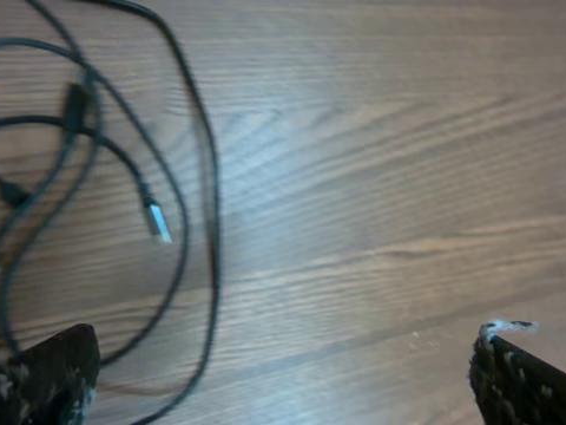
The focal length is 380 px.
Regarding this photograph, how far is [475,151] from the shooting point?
1.155ft

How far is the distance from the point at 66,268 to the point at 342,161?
21.7cm

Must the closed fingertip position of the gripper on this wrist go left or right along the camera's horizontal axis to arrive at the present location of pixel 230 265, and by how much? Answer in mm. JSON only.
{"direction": "left", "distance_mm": 40}

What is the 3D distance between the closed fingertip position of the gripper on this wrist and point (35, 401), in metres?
0.053

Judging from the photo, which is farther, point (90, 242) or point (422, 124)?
point (422, 124)

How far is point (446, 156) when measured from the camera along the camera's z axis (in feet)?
1.125

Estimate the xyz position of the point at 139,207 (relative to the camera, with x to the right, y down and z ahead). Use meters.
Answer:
(-0.100, -0.004, 0.270)

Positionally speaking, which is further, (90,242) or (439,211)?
(439,211)

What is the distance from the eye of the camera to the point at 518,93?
0.365m

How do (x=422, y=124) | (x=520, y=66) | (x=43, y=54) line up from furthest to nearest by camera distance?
(x=520, y=66) → (x=422, y=124) → (x=43, y=54)

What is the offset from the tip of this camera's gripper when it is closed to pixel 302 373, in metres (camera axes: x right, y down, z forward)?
(0.015, 0.097, 0.215)

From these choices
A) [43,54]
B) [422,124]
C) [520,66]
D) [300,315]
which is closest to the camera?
[43,54]

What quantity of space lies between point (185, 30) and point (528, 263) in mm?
379

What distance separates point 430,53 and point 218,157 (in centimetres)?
21.0

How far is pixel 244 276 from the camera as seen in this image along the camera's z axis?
0.962 feet

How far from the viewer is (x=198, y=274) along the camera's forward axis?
28.4 centimetres

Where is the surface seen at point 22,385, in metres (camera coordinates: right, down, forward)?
(-0.047, 0.031, 0.069)

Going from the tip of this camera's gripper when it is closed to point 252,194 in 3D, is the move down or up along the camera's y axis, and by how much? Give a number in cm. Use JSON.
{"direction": "up", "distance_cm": 4.8}

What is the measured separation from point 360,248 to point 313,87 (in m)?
0.136

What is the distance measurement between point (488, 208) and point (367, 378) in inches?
7.64

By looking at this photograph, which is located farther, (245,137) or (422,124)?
(422,124)

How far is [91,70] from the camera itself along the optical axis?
258mm

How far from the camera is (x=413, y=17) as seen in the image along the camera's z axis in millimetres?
328

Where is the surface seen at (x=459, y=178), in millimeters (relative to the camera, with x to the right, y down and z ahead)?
(162, -31, 348)

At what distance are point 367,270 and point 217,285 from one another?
12.6cm

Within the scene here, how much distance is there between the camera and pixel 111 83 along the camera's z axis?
262mm

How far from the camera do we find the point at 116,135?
264mm
